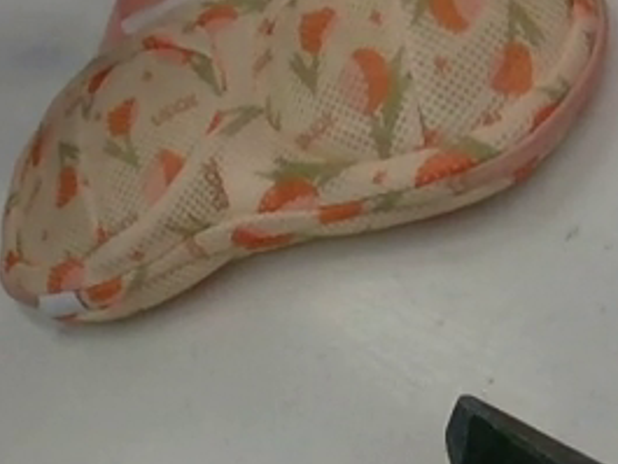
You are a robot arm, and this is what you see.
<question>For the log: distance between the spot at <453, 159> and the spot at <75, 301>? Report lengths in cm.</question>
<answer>roughly 18.4 cm</answer>
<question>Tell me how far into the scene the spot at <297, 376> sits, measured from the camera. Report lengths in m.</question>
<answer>About 0.398 m.</answer>
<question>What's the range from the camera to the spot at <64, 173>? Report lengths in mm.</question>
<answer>About 436 mm from the camera.</answer>
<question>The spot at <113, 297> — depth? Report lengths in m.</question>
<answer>Its depth is about 0.416 m.</answer>
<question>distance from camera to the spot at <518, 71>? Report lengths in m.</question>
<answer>That's 0.376 m.</answer>
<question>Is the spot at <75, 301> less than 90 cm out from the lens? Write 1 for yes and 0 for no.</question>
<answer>1</answer>
